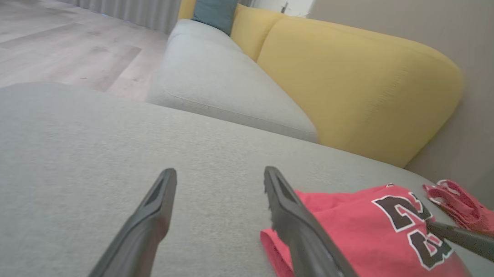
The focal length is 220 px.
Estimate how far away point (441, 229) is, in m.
0.249
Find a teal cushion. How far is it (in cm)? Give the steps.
Location: (215, 6)
Endpoints: (196, 3), (233, 11)
Span in pixels = sqrt((233 - 196)**2 + (11 - 3)**2) = 38 px
Physical span ~ 42.3 cm
Distance from the camera = focal length * physical span / span in pixels = 220 * 42.3 / 38 = 244.9 cm
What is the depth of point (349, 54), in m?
0.754
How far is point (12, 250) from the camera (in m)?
0.159
